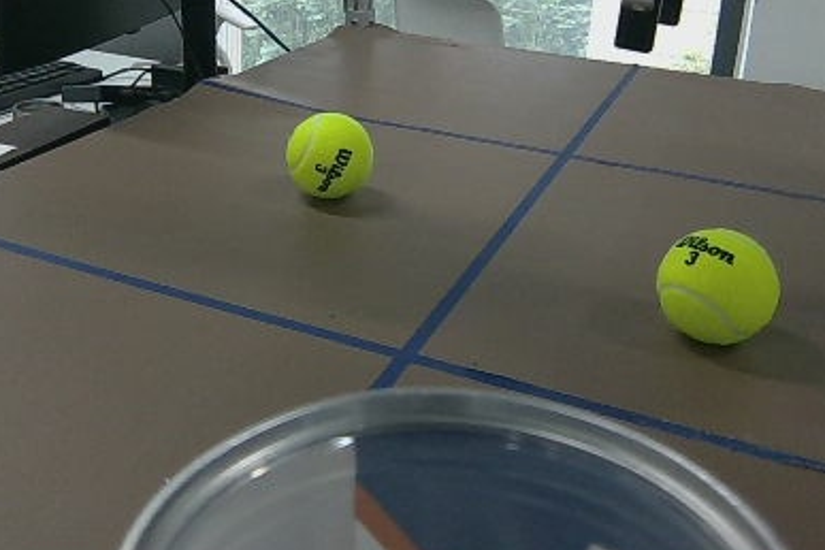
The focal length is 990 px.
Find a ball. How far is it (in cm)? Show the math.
Location: (715, 280)
Edge pixels: (657, 286), (779, 286)
Size in pixels = 779 − 657 = 122 px
Physical size ≈ 6.8 cm
Depth = focal length × physical size / size in pixels = 990 × 6.8 / 122 = 55.2 cm
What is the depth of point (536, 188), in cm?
82.7
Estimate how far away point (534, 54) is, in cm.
127.8
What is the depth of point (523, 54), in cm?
127.4
